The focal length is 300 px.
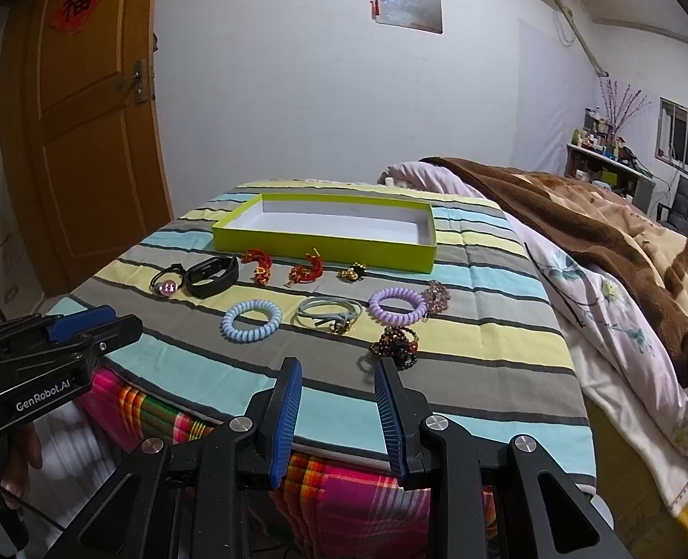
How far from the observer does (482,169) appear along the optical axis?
79.2cm

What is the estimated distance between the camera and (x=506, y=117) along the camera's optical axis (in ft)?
4.908

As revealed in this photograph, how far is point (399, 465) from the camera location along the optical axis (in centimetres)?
6.5

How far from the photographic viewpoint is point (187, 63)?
101.3cm

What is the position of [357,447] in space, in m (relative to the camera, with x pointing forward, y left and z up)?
(0.152, -0.008, -0.096)

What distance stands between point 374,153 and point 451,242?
4.120 feet

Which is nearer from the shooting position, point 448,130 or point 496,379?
point 496,379

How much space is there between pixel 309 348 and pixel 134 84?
120.3 centimetres

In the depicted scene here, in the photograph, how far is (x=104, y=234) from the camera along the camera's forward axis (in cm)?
102.8

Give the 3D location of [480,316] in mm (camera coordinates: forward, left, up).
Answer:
(260, -129, -34)

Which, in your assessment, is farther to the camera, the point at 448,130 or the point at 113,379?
the point at 448,130

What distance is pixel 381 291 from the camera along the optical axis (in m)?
0.286

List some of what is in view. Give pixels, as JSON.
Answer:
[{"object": "bed", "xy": [629, 277]}]

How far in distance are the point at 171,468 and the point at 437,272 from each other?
1.030 ft

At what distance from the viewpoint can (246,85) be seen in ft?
3.792

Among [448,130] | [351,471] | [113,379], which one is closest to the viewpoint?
[351,471]

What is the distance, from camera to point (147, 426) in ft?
0.542

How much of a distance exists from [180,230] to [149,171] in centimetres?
78.9
